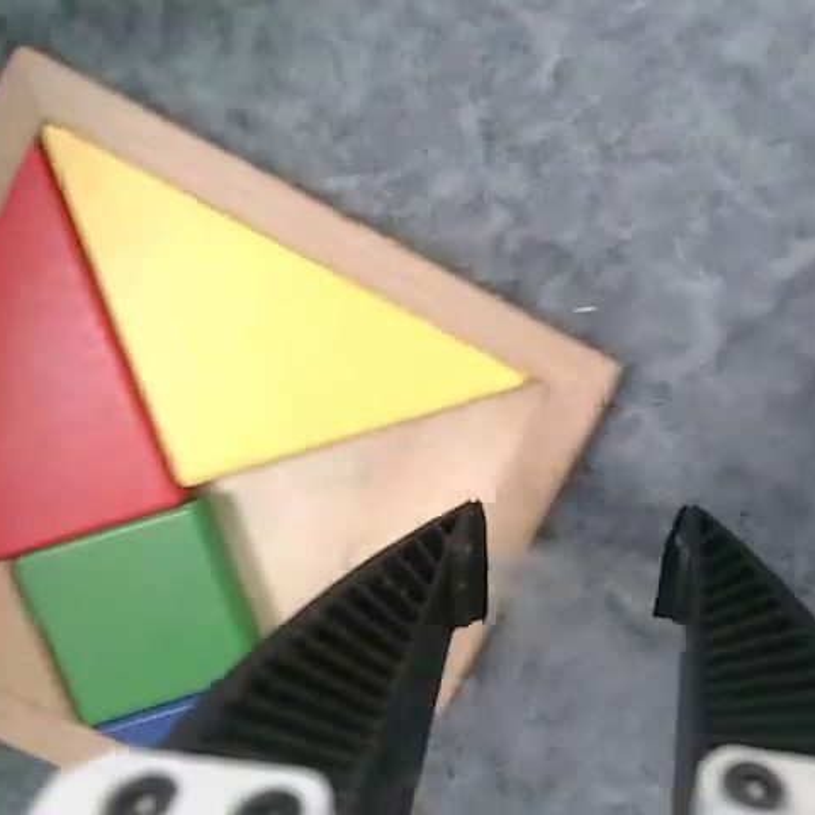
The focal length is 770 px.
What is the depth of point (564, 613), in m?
0.165
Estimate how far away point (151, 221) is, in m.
0.145
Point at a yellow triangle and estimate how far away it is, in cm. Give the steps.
Position in the image: (264, 357)
Edge pixels: (171, 465), (286, 249)
Apparent size = √((286 − 171)² + (465 − 249)²) = 245 px
Actual size ≈ 4.7 cm
Distance from the camera = focal length × actual size / apparent size = 770 × 4.7 / 245 = 14.8 cm
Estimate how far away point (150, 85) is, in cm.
14.7
